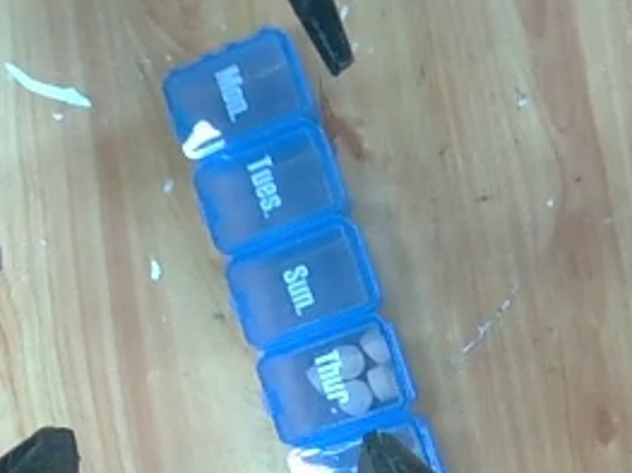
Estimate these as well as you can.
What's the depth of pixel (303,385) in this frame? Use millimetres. 255 millimetres
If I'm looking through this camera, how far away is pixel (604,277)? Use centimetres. 26.1 centimetres
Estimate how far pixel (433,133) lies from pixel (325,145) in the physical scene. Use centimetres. 3.4 centimetres
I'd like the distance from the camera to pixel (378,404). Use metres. 0.251 metres
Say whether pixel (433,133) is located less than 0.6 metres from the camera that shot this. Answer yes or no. Yes
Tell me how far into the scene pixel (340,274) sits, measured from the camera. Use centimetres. 25.5 centimetres
